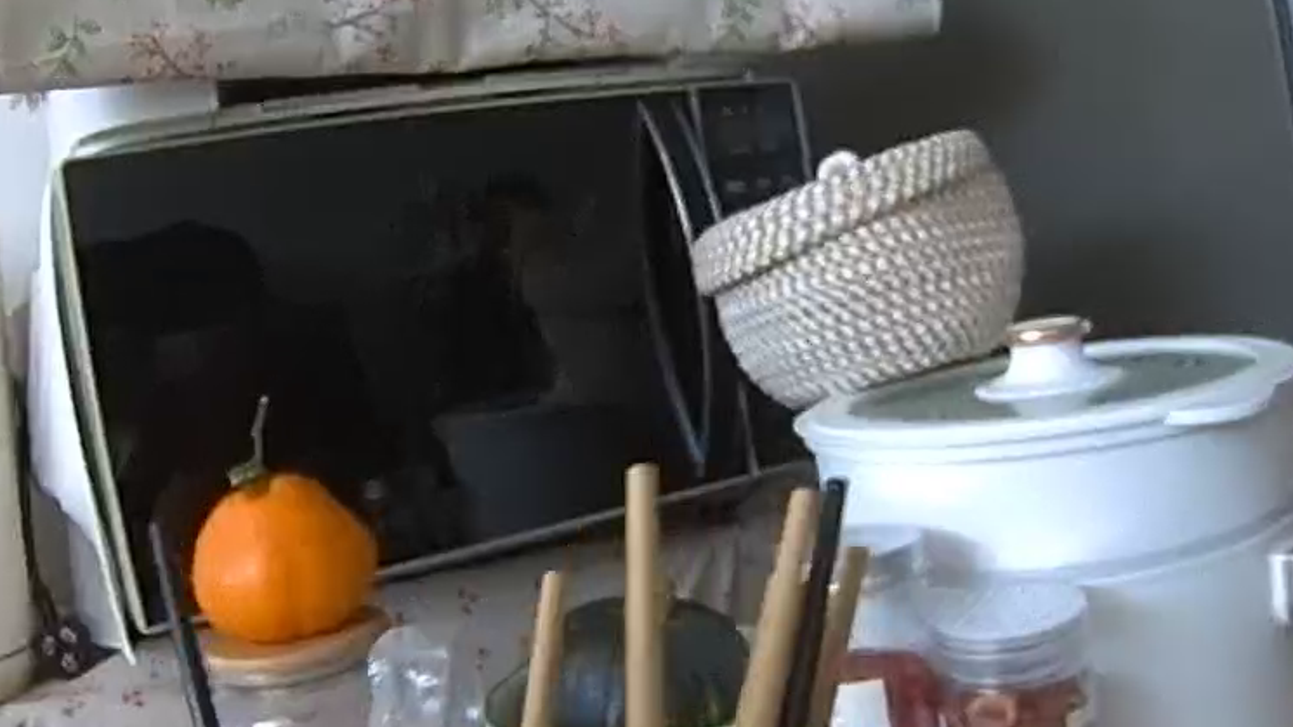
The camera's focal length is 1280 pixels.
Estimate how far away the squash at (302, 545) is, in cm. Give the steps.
Actual size ≈ 7.4 cm
Opposite edges: (216, 505), (372, 578)
Size in pixels = √((372 − 216)² + (578 − 505)²) = 172 px
Distance from the camera = focal length × actual size ÷ size in pixels = 1280 × 7.4 ÷ 172 = 55.1 cm
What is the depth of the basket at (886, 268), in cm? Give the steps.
Actual size ≈ 15.7 cm
Opposite edges: (718, 308), (1017, 224)
Size in pixels = √((1017 − 718)² + (308 − 224)²) = 311 px
Distance from the camera = focal length × actual size ÷ size in pixels = 1280 × 15.7 ÷ 311 = 64.6 cm
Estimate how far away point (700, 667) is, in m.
0.534
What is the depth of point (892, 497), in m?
0.501
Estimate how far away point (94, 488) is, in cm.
59.9
